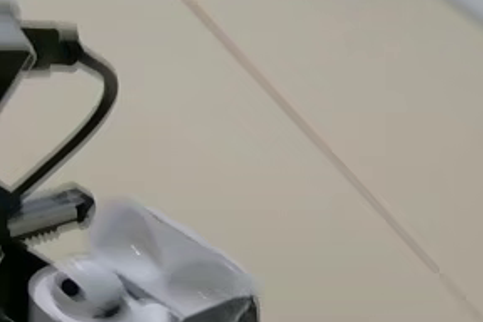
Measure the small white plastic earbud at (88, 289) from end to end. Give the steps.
True size ≈ 1.7 cm
Endpoints: (52, 289), (123, 289)
Apparent size = 123 - 52 = 71 px
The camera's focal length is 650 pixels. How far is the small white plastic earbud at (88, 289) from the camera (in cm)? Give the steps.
Distance from the camera = focal length * true size / apparent size = 650 * 1.7 / 71 = 15.6 cm
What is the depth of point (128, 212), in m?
0.163
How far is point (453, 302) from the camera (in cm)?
39.6
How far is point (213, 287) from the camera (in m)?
0.158
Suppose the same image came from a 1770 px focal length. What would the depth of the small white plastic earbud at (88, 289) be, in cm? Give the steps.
Distance from the camera = focal length * true size / apparent size = 1770 * 1.7 / 71 = 42.4 cm
